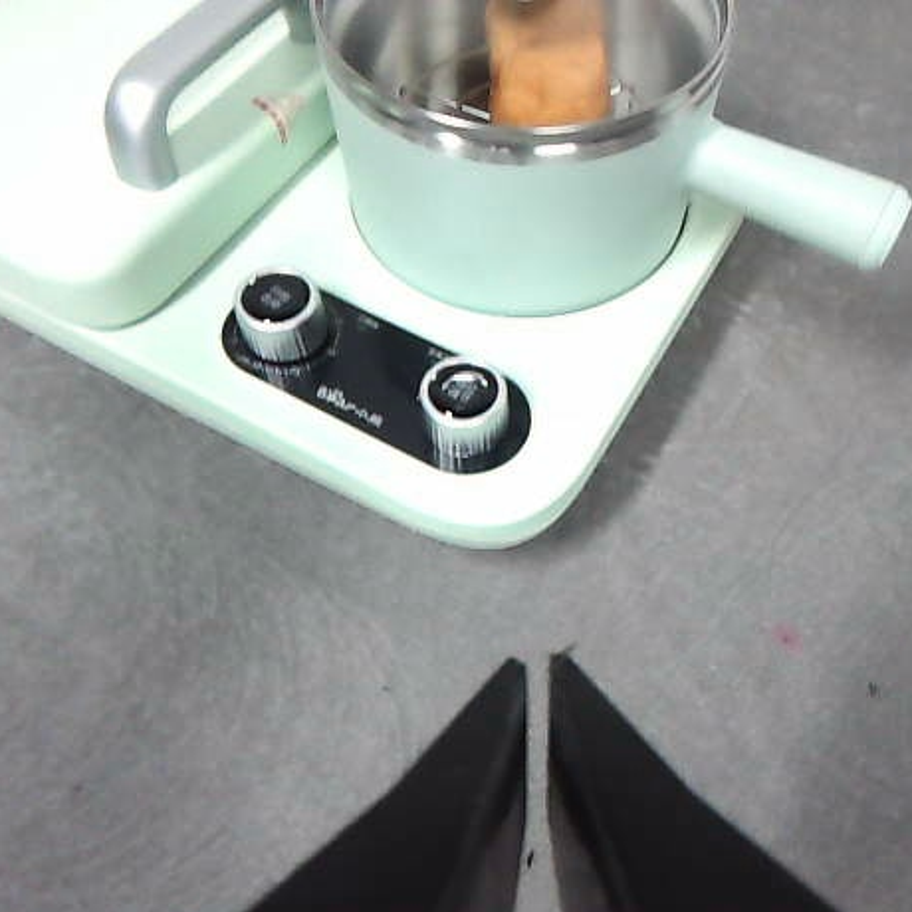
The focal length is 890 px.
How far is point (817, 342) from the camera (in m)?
0.445
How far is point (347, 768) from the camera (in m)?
0.333
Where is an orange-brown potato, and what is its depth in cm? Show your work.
Position in the image: (546, 68)
Edges: (490, 65), (606, 59)
Span in the image = sqrt((606 - 490)^2 + (65 - 59)^2) = 116 px
True span ≈ 4.7 cm
Depth = focal length * true span / span in the image = 890 * 4.7 / 116 = 36.1 cm
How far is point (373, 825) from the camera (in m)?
0.080
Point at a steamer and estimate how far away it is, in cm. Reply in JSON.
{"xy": [518, 219], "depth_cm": 32.8}
